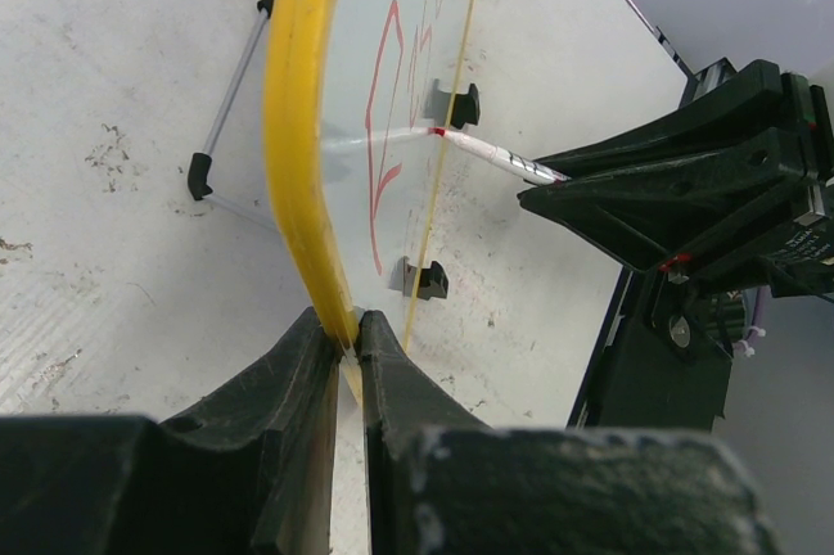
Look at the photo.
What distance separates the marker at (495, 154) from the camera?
Around 29.4 cm.
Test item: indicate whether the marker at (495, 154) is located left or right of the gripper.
right
